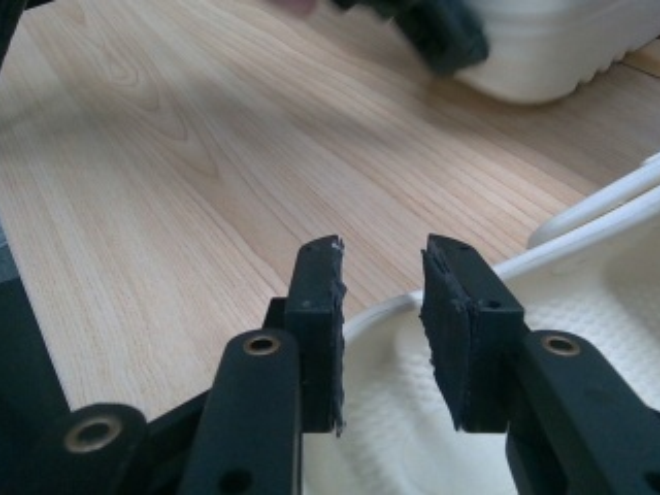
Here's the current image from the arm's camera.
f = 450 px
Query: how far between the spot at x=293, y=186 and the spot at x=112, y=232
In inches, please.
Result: About 3.5 in apart.
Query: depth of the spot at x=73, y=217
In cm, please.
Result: It's roughly 22.8 cm from the lens.
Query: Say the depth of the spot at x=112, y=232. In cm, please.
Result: 21.8 cm from the camera.
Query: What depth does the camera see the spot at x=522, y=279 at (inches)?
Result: Depth: 4.6 in.
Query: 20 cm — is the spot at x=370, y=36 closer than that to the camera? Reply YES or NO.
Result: NO
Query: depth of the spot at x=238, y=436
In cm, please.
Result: It's roughly 5.4 cm from the lens.
